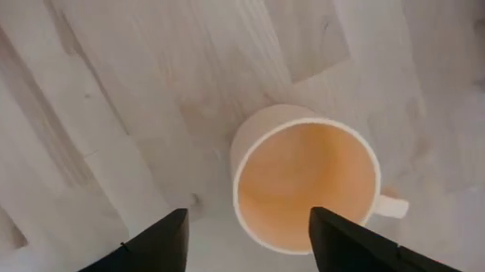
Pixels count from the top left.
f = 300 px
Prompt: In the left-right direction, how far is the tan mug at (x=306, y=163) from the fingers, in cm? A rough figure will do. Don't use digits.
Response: Right by six centimetres.

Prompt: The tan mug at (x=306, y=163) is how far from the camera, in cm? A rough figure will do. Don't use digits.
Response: Twenty-six centimetres.

